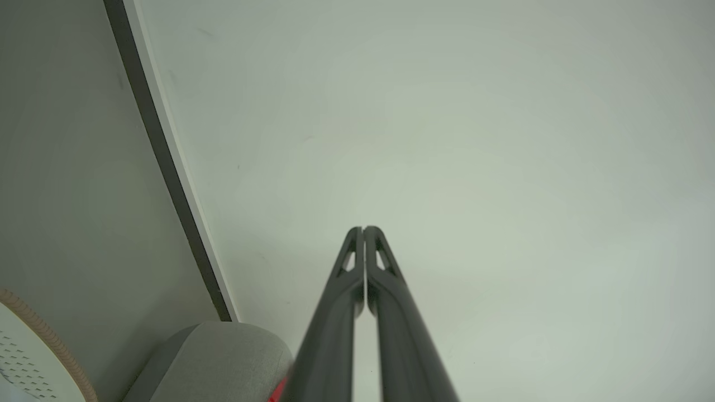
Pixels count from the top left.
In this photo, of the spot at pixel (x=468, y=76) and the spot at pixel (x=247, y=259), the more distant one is the spot at pixel (x=247, y=259).
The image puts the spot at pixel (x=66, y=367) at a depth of 0.316 meters.
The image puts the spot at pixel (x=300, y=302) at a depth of 0.885 meters.
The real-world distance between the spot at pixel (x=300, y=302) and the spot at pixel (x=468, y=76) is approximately 0.781 meters.
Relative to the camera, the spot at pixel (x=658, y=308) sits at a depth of 0.850 meters.
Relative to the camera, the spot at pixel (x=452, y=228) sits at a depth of 0.720 meters.
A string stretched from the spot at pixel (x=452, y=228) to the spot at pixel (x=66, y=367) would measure 0.756 meters.
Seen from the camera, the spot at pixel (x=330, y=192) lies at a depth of 0.678 meters.
